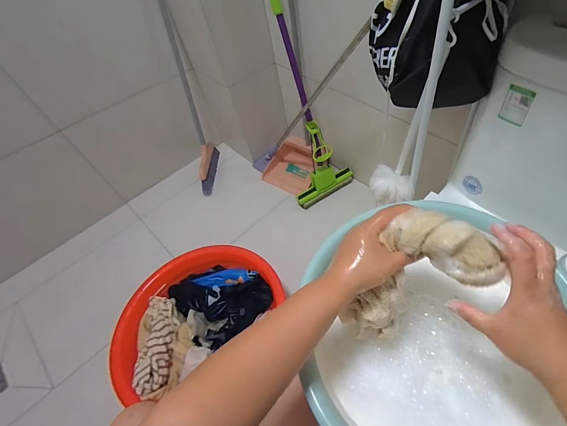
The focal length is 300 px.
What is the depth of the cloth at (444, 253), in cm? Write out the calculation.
Endpoints: (339, 317), (495, 244)
Actual span ≈ 21.6 cm
Span in the image = √((495 − 339)² + (317 − 244)²) = 172 px
Distance from the camera = focal length × actual span / span in the image = 300 × 21.6 / 172 = 37.7 cm
